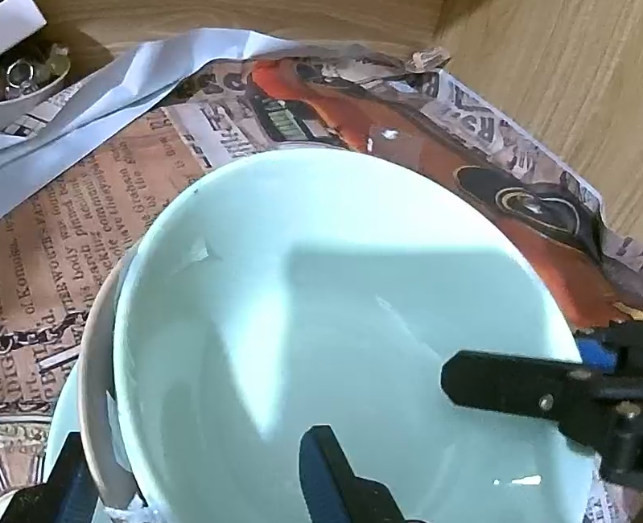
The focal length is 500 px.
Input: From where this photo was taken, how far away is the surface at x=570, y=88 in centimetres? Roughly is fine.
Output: Approx. 42 centimetres
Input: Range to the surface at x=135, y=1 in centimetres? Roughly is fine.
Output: Approx. 36 centimetres
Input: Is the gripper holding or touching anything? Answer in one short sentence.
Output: Its black fingers are at the large pale green bowl, but it isn't clear whether they are gripping it.
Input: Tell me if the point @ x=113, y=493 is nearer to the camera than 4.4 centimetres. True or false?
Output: False
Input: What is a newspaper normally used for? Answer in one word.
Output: Reading
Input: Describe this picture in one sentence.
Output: A pale green bowl sits stacked on other dishes over printed newspaper on a wooden surface, with black gripper parts reaching in from the edges.
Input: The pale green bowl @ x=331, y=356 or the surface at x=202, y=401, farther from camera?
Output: The pale green bowl @ x=331, y=356
